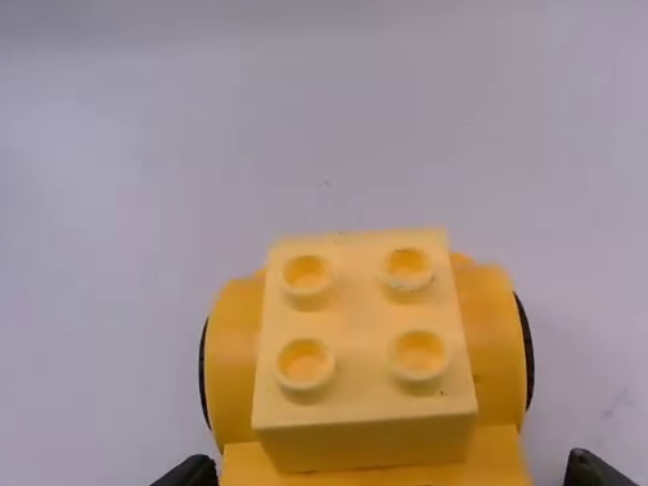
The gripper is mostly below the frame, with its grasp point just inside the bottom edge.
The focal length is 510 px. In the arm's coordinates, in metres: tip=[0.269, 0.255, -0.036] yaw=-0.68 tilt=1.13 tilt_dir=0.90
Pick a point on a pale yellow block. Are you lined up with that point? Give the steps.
Pale yellow block: pixel (365, 414)
Going straight down, the gripper lands at: (389, 481)
Error right in the image ~ -0.003 m
Error up in the image ~ -0.001 m
Image right, in the arm's axes = (cos(yaw), sin(yaw)) = (cos(-0.68), sin(-0.68)) = (0.778, -0.629)
Image up, in the arm's axes = (-sin(yaw), cos(yaw)) = (0.629, 0.778)
Move = error right * image right + error up * image up = -0.003 * (0.778, -0.629) + (-0.001) * (0.629, 0.778) = (-0.003, 0.001) m
Goal = tip + move = (0.269, 0.255) + (-0.003, 0.001) = (0.266, 0.256) m
Distance to move = sqrt((-0.003)**2 + 0.001**2) = 0.003 m
Lined up (within 0.02 m)? 0.003 < 0.02, so yes
